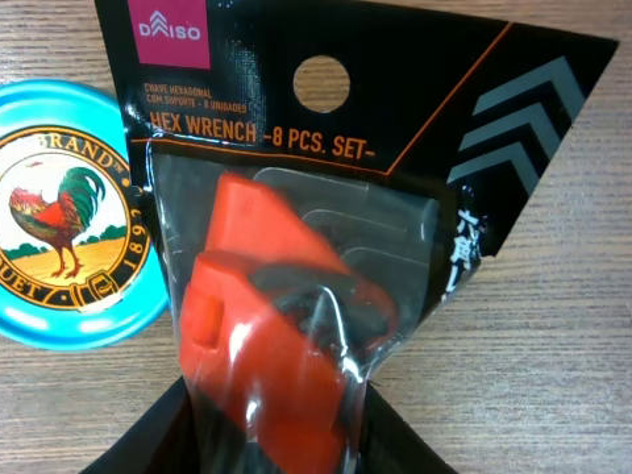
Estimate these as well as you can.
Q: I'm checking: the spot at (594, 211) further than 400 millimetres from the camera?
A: No
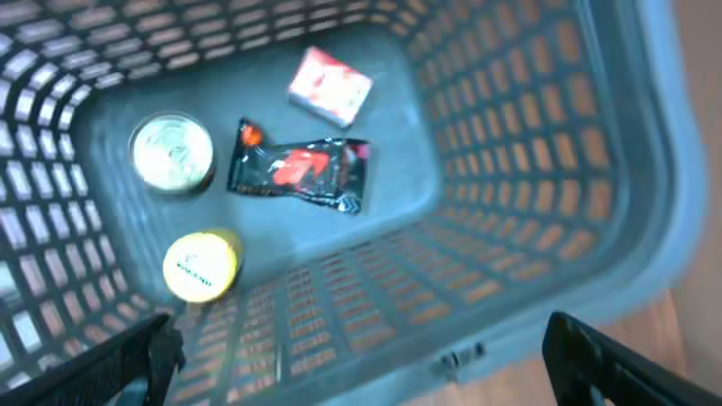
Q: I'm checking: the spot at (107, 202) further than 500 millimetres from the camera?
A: No
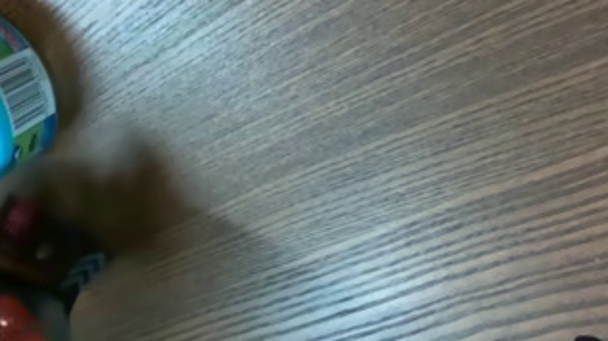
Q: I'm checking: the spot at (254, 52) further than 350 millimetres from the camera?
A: No
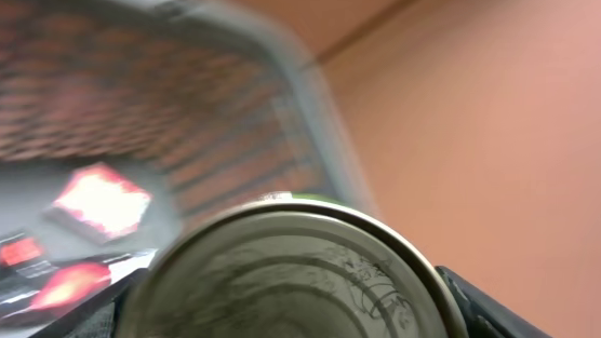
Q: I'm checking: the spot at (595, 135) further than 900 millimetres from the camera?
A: No
